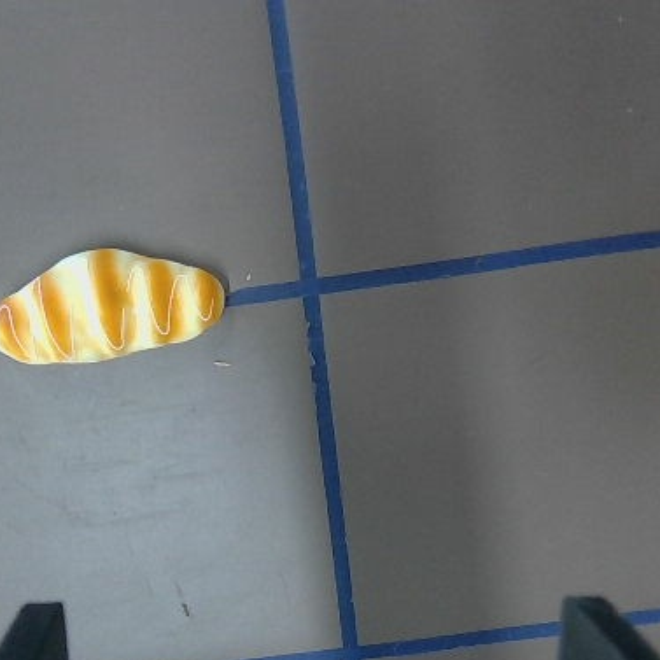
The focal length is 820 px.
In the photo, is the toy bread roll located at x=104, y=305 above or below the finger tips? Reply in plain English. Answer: The toy bread roll located at x=104, y=305 appears above the finger tips in the photo.
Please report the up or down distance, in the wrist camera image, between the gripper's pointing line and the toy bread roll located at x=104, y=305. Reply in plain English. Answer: For the arm to point straight at the toy bread roll located at x=104, y=305, its up/down shift in the gripper's own frame is 3.8 cm up.
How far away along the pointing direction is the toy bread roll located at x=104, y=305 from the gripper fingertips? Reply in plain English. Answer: In the gripper's forward direction, the gap from the tips to the toy bread roll located at x=104, y=305 measures 30.6 cm.
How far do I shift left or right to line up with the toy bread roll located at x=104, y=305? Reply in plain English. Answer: To line the gripper up with the toy bread roll located at x=104, y=305, it needs to move 10.1 cm to the left.
